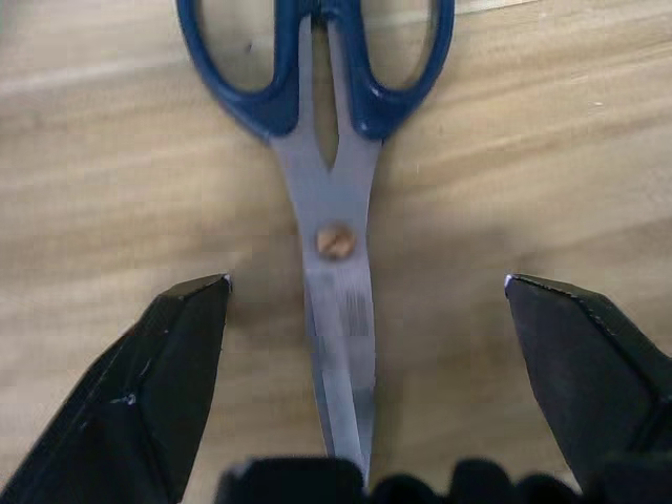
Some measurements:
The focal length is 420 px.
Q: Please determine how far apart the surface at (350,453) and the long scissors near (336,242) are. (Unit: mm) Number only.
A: 52
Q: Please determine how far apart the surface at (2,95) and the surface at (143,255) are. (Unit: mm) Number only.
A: 61
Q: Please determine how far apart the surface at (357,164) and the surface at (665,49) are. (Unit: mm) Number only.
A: 105
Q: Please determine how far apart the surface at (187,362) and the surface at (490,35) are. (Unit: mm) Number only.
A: 122
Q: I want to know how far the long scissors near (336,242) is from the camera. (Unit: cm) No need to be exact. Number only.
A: 11
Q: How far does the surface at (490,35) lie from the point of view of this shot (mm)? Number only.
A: 122
